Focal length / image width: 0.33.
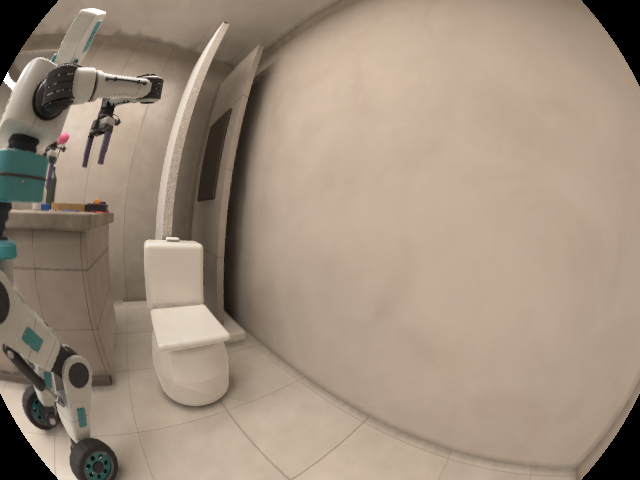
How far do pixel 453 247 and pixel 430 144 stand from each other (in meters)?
0.376

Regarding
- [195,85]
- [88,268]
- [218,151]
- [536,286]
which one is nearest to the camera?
[536,286]

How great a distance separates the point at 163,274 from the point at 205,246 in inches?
27.03

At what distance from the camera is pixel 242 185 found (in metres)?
1.597

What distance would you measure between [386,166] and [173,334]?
1.078 metres

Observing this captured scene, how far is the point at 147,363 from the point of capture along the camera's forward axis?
811 millimetres

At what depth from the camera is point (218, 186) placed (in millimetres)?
1380

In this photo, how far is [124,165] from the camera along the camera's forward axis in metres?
1.279

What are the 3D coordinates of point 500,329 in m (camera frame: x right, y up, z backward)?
(0.578, -0.287, -0.470)

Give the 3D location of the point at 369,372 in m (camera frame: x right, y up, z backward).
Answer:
(0.216, -0.578, -0.794)

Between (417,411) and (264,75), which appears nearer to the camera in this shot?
(417,411)

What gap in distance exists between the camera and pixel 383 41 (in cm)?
74.0

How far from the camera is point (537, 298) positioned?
39.3cm

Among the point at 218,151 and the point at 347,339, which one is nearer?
the point at 347,339

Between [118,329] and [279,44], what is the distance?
9.263ft

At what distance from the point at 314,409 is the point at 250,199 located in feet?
4.574

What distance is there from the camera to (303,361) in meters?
1.075

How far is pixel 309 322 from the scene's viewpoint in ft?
3.437

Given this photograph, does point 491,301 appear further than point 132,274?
No

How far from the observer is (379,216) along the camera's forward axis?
0.803 meters

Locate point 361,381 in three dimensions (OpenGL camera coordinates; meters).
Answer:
(0.189, -0.645, -0.816)

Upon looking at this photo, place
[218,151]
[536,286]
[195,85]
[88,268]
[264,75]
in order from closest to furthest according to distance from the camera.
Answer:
[536,286], [88,268], [195,85], [218,151], [264,75]

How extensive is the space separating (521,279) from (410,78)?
87.8 centimetres
